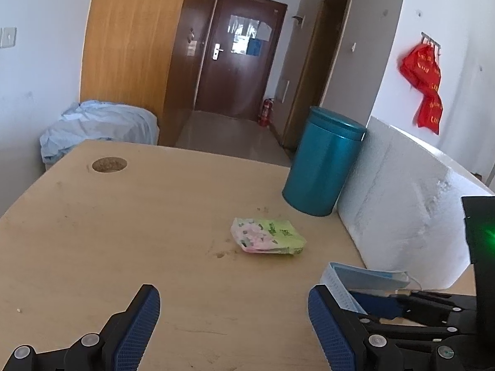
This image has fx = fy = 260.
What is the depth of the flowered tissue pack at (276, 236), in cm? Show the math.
Real size ≈ 8.2 cm
Edge pixels: (231, 235), (303, 237)
Apparent size = √((303 - 231)² + (237 - 235)²) = 72 px
Distance from the camera = focal length · real size / apparent size = 260 · 8.2 / 72 = 29.6 cm
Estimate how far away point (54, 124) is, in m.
1.04
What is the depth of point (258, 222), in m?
0.30
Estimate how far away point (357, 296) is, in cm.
19.2
